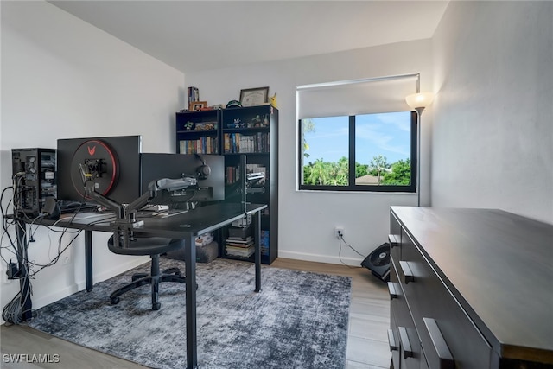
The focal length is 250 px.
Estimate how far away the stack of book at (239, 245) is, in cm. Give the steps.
Opposite edges: (224, 247), (254, 247)
Actual size ≈ 37.7 cm
Size in the image = 254 - 224 = 30 px
Depth = focal length · actual size / size in the image = 250 · 37.7 / 30 = 314.2 cm
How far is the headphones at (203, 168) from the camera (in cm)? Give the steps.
Opposite edges: (200, 154), (202, 179)
Actual size ≈ 17.4 cm
Size in the image = √((202 - 200)² + (179 - 154)²) = 25 px
Depth = focal length · actual size / size in the image = 250 · 17.4 / 25 = 174.0 cm
